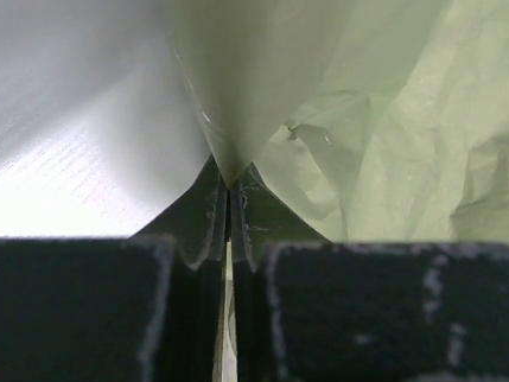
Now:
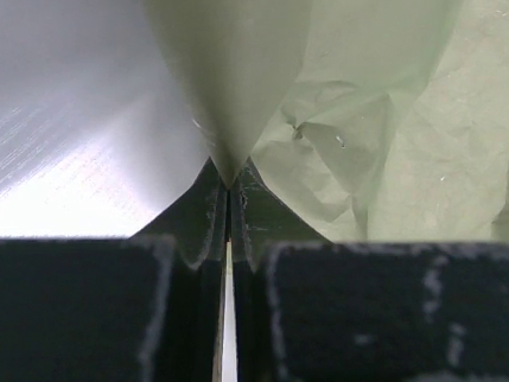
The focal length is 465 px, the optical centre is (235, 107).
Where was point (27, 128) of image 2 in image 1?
[28, 122]
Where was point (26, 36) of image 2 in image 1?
[29, 39]
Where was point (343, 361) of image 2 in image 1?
on the gripper
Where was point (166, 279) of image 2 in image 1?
on the gripper
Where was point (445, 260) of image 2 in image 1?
on the gripper
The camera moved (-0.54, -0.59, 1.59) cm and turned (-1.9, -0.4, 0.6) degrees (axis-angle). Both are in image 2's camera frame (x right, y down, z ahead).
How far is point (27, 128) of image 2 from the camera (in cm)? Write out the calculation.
In image 1: (28, 122)
Lens distortion: small
Corrected for the turn = (28, 122) rotated by (1.9, 0.4, -0.6) degrees = (32, 109)
Parallax in y = 109 - 128 = -19 px
Pixels from centre = 109 - 107 = 2 px
Depth = (focal length · move down - pixels from centre · move ahead) / parallax = (465 · (-0.59) - 2 · 1.59) / (-19) = (-274.35 - 3.18) / (-19) = -277.53 / (-19) = 14.6 cm
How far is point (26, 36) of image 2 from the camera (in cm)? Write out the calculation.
In image 1: (29, 39)
Lens distortion: small
Corrected for the turn = (29, 39) rotated by (1.9, 0.4, -0.6) degrees = (31, 26)
Parallax in y = 26 - 36 = -10 px
Pixels from centre = 26 - 107 = -81 px
Depth = (focal length · move down - pixels from centre · move ahead) / parallax = (465 · (-0.59) - (-81) · 1.59) / (-10) = (-274.35 - (-128.79)) / (-10) = -145.56 / (-10) = 14.6 cm
